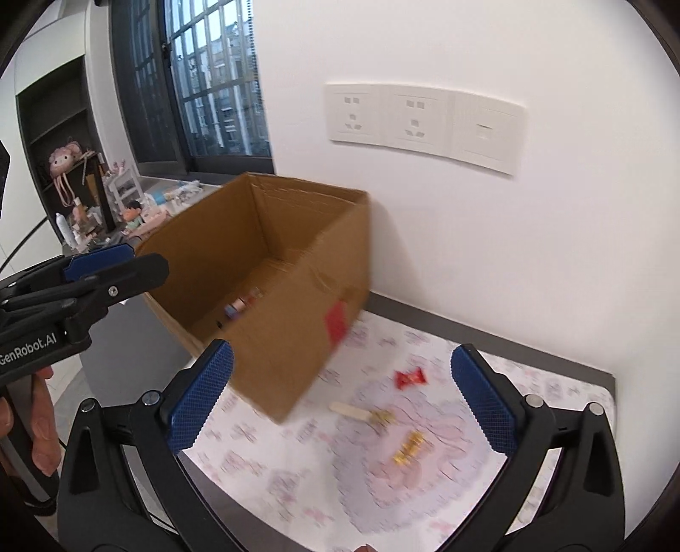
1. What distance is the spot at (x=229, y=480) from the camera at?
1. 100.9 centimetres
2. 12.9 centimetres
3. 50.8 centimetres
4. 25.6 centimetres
4
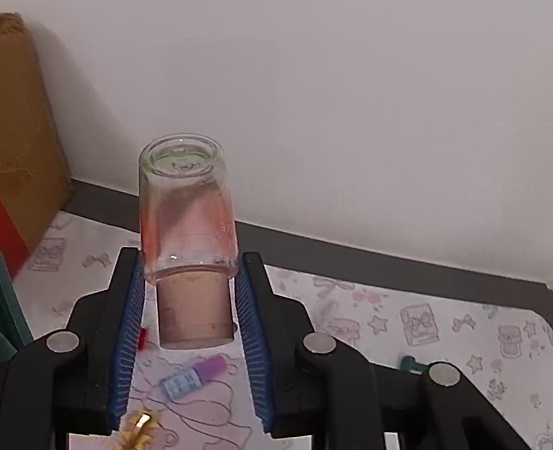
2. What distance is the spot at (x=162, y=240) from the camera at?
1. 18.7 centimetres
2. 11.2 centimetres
2
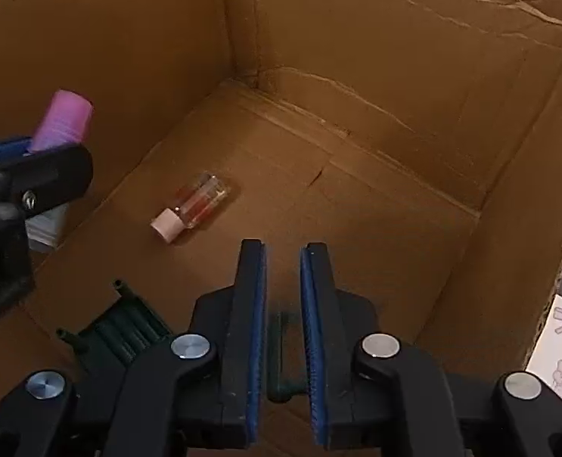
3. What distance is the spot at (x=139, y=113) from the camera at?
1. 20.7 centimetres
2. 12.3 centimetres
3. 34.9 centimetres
3
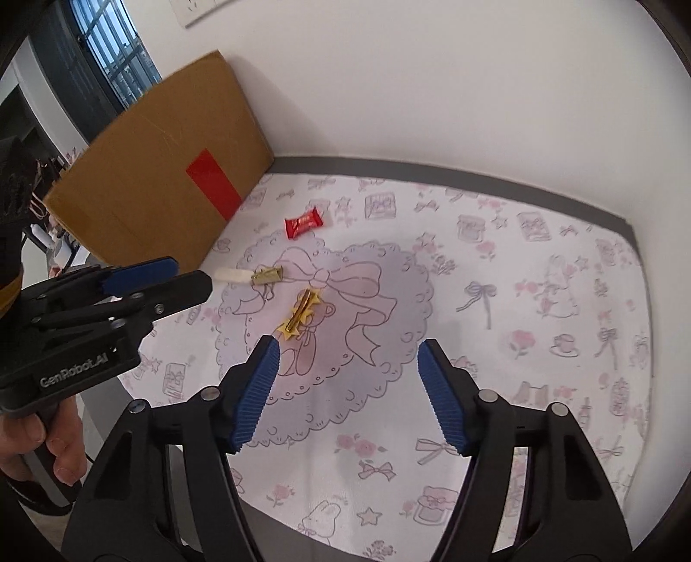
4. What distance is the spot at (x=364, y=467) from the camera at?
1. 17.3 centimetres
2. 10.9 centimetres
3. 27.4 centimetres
1
